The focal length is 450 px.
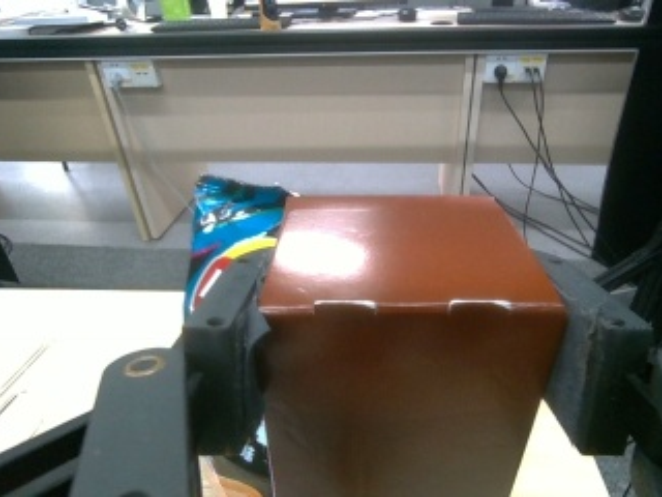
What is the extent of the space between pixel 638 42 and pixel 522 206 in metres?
1.048

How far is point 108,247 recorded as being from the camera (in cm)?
175.5

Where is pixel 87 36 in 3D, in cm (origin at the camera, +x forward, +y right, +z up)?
(98.8, -52.0, 45.6)

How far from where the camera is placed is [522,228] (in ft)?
5.630

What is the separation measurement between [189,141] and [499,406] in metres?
1.592

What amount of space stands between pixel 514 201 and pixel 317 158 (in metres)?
0.895

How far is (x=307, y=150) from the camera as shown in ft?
4.957

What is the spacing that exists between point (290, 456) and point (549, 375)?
2.06 inches

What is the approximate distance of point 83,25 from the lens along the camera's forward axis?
143.9cm

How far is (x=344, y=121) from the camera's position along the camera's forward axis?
56.83 inches

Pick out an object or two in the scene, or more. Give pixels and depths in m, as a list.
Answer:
- brown box (402, 342): 0.076 m
- blue crisp packet (226, 235): 0.203 m

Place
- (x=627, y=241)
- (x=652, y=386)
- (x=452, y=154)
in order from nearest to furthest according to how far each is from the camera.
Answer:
(x=652, y=386)
(x=627, y=241)
(x=452, y=154)

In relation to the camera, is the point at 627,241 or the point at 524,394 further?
the point at 627,241

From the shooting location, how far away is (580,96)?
4.274 ft

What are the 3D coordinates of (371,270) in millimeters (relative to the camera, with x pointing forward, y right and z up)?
(82, 7, -4)

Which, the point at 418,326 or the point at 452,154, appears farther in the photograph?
the point at 452,154

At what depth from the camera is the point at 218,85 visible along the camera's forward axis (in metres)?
1.417

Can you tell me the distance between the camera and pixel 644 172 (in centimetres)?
103.0
